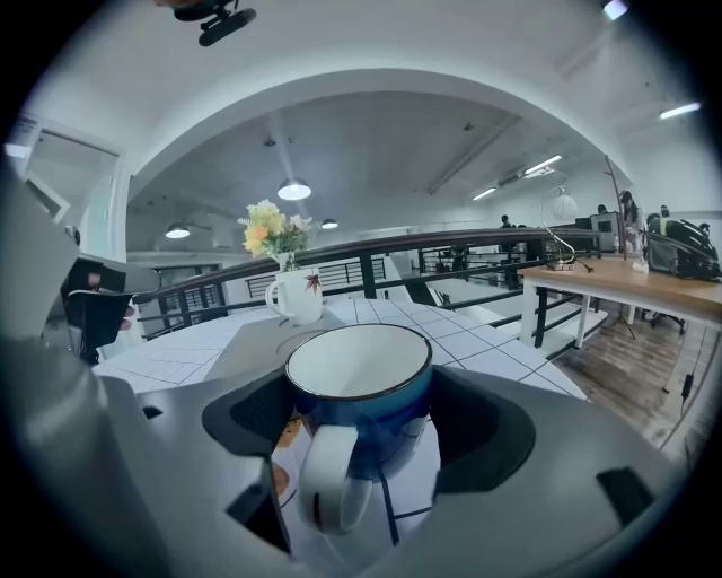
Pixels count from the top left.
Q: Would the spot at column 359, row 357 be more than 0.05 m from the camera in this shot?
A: Yes.
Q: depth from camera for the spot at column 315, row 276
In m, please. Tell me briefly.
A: Approximately 0.28 m.
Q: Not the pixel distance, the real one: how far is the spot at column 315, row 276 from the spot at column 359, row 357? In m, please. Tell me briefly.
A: I'd say 0.22 m.
